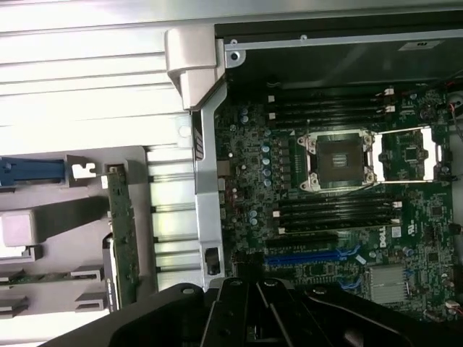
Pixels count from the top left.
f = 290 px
Which arrow key, left or right, moves a cursor on this image from the gpu toward the black memory strips?
[a] left [b] right
b
Pushing the black memory strips in a straight line until it touches the gpu: which way does the black memory strips travel in the camera's view, left or right?
[a] right [b] left
b
